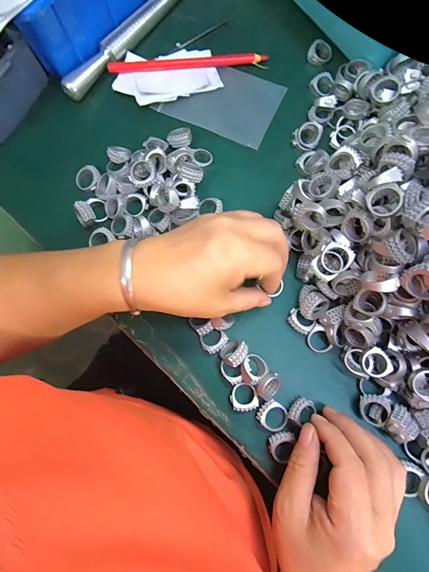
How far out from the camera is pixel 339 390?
270 millimetres

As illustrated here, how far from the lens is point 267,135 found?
31.7 cm

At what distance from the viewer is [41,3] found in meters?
0.259

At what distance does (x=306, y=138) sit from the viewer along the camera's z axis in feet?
1.042

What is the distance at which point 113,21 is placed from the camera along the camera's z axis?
0.327 m

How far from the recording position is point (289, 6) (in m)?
0.345

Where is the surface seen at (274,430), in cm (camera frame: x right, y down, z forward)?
(4.9, 11.9, 25.7)

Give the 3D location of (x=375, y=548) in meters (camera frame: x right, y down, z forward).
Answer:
(0.097, 0.159, 0.188)

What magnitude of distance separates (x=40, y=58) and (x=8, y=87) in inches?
1.81

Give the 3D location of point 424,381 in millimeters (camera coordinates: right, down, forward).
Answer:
(161, 74, 240)

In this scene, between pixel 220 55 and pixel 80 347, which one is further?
pixel 80 347

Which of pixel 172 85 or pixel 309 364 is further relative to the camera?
pixel 172 85

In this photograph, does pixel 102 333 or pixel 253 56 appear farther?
pixel 102 333

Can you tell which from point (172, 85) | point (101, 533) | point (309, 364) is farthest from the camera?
point (172, 85)

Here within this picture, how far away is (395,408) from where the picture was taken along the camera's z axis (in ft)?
0.805

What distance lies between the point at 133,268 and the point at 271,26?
12.95 inches

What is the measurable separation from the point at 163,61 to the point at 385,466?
413 millimetres

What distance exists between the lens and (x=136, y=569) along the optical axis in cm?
15.1

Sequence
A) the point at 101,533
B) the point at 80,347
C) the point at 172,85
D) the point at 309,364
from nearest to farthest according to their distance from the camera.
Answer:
1. the point at 101,533
2. the point at 309,364
3. the point at 172,85
4. the point at 80,347

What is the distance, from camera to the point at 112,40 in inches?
12.70

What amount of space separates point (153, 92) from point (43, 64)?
0.114 m

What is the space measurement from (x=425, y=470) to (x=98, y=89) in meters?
0.463

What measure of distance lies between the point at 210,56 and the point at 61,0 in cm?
14.4
